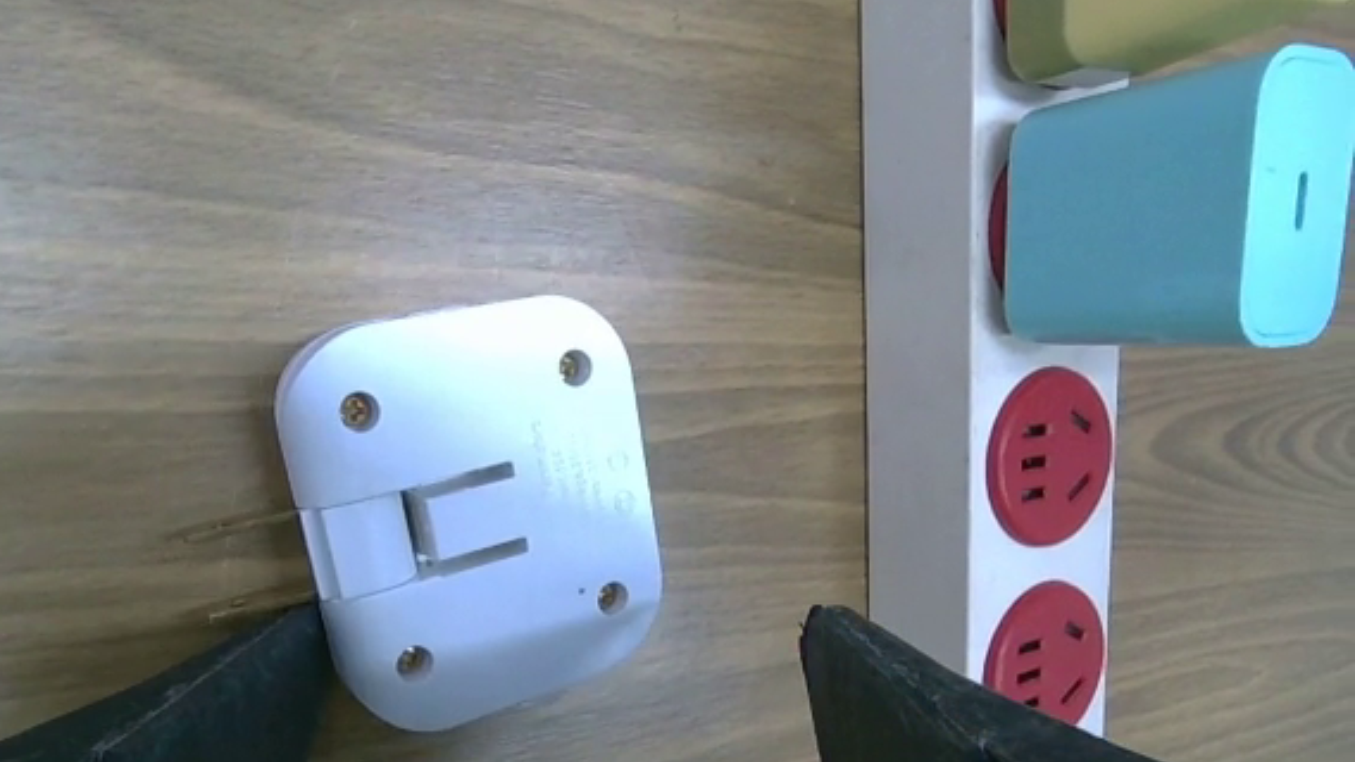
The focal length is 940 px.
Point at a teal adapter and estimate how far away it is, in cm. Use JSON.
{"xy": [1177, 213], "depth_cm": 14.1}
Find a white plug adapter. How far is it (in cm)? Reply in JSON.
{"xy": [463, 451], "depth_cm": 14.2}
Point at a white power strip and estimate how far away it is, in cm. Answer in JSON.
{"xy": [944, 103], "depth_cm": 17.3}
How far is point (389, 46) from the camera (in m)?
0.146
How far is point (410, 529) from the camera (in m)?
0.142
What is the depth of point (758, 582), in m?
0.195
